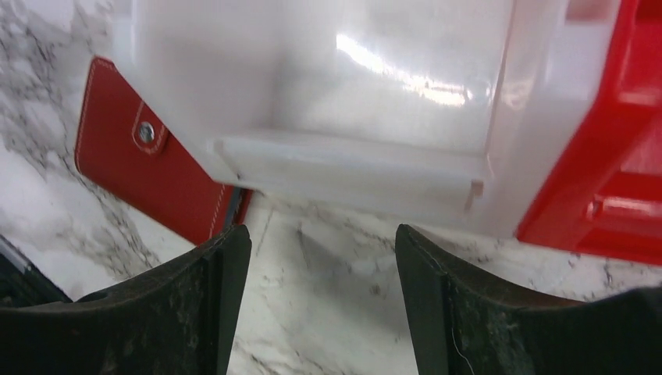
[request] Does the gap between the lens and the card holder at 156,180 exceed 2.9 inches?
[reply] Yes.
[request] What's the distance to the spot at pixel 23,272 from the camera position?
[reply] 10.4 inches.
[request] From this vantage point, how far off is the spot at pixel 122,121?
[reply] 7.0 inches.
